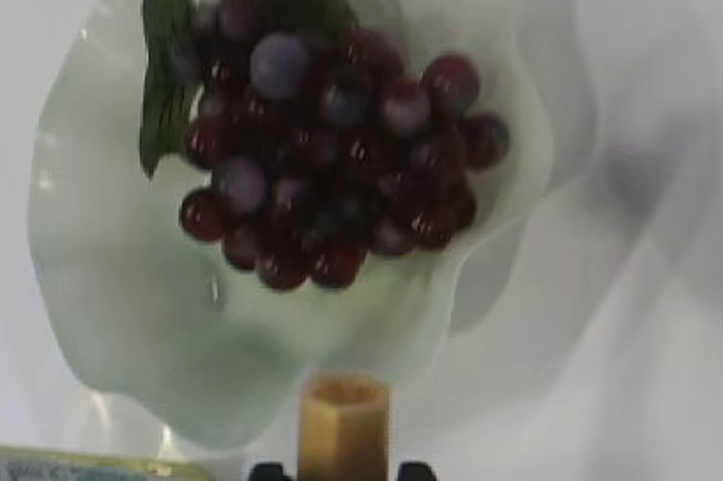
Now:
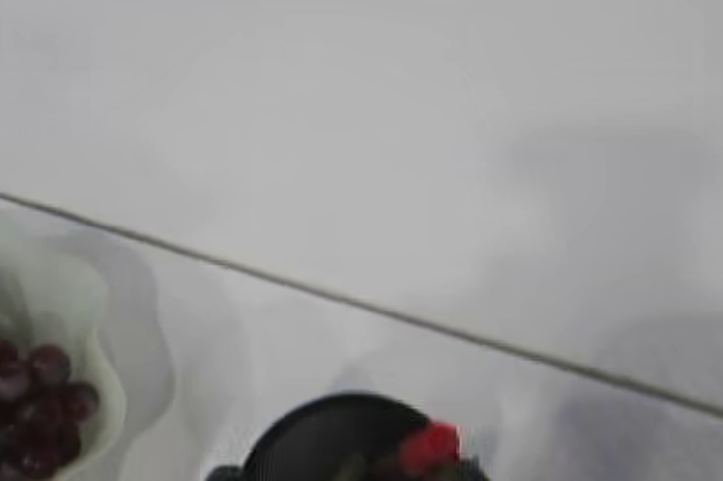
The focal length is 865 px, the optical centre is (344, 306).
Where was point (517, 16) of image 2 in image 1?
out of view
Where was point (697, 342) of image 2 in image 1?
out of view
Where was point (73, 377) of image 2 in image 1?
[476, 106]
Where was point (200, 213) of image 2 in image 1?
out of view
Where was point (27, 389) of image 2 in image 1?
[427, 118]
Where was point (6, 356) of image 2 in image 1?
[396, 69]
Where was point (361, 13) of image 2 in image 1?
out of view
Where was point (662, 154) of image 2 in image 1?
out of view
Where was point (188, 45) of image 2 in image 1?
out of view
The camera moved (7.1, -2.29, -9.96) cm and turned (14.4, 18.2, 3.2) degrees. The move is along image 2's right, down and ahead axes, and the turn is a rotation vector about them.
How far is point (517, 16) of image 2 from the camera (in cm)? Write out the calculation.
Match in image 1: out of view, so can't triangulate
Depth: about 49.8 cm
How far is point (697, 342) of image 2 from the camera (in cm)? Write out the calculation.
Match in image 1: out of view, so can't triangulate
Depth: about 39.9 cm
